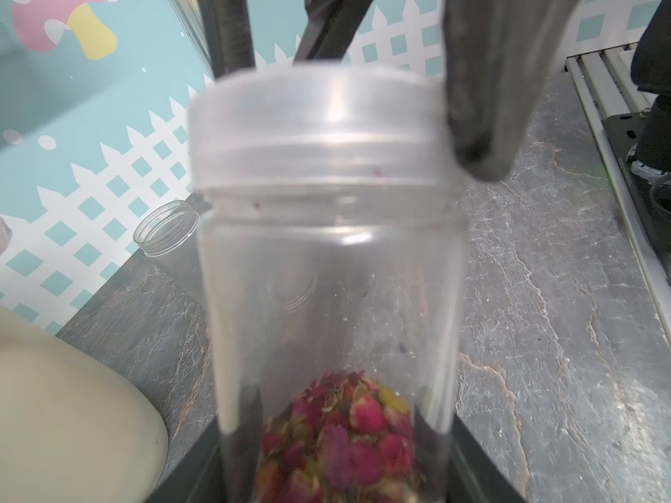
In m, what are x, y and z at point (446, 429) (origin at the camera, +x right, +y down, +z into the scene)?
(0.029, 0.043, 0.074)

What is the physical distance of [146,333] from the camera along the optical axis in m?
0.37

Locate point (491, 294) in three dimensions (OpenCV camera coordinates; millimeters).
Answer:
(139, 35, 250)

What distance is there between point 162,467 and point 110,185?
1.668 ft

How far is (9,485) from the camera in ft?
0.51

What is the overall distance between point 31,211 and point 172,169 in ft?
0.83

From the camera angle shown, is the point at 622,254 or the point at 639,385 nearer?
the point at 639,385

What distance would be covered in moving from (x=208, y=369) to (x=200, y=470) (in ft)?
0.88

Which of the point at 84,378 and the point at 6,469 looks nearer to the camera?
the point at 6,469

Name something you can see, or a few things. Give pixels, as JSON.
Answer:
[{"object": "moldy dried flower tea", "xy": [339, 440]}]

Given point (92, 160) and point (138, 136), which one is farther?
point (138, 136)

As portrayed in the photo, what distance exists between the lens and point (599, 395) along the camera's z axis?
0.18m

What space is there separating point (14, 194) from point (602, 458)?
2.391ft

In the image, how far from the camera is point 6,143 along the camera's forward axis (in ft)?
1.39

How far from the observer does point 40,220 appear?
18.08 inches

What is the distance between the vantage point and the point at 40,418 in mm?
164

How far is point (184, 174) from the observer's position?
670 mm

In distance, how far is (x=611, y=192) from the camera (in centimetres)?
27.6
